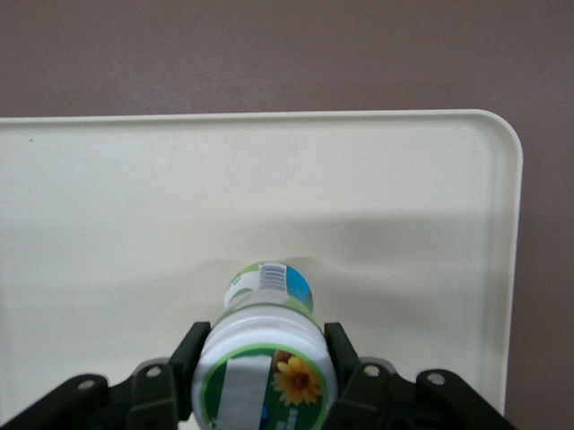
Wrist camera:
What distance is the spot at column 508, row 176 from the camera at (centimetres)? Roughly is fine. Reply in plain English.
The z-distance from the camera to the spot at column 508, row 176 is 24 centimetres.
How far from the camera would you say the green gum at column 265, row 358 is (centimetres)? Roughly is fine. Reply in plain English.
The green gum at column 265, row 358 has a depth from the camera of 12 centimetres.
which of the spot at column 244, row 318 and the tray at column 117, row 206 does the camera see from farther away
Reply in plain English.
Of the spot at column 244, row 318 and the tray at column 117, row 206, the one sitting further away is the tray at column 117, row 206.
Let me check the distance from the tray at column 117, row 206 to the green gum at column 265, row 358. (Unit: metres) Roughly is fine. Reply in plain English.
The direct distance between the tray at column 117, row 206 and the green gum at column 265, row 358 works out to 0.17 metres.
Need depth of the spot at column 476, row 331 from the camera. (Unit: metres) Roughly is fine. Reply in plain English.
The z-distance from the camera to the spot at column 476, row 331 is 0.25 metres.
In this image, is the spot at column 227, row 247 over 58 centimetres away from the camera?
No
